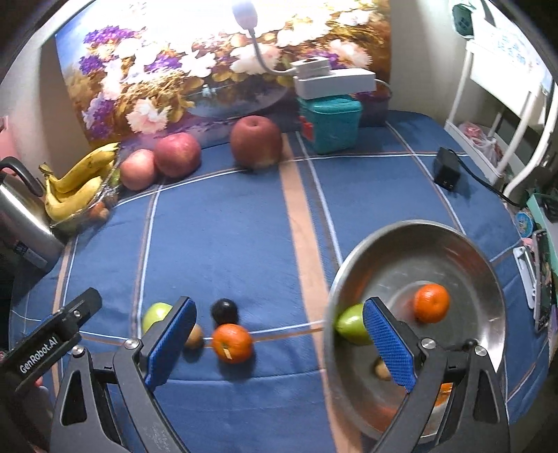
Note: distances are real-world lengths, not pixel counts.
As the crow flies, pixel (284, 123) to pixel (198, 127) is 0.149 metres.
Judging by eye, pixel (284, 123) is 0.333 metres from the camera.
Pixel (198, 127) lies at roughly 0.312 metres from the camera.
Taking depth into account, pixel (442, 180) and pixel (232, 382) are 0.385 metres apart.
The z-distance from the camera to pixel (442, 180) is 0.251 metres.
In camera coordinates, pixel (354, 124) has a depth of 0.268 metres.
